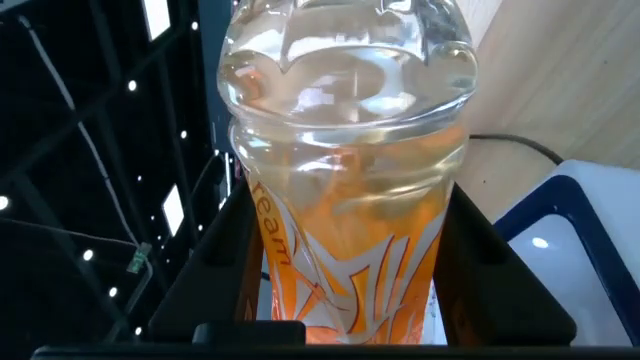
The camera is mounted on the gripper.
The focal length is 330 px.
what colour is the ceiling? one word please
black
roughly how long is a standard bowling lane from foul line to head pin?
about 60 feet
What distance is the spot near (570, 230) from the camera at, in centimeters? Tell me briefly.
13.3 cm.
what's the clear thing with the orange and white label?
it looks like an upside-down plastic bottle with some pale liquid in it.
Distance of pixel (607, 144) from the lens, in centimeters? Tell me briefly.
About 20.2 cm from the camera.
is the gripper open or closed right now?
partly open, around something
